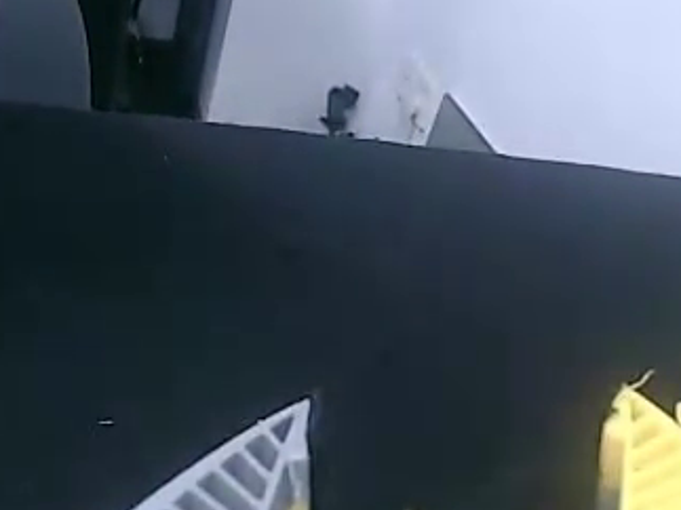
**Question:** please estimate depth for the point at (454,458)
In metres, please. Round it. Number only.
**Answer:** 0.33

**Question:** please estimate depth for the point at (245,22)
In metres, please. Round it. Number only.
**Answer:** 2.07

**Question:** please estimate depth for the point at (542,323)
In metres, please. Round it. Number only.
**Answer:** 0.42

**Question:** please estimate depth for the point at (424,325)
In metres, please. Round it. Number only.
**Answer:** 0.39

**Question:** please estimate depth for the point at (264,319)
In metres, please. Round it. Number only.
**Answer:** 0.37

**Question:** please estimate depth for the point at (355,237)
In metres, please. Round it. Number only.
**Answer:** 0.44

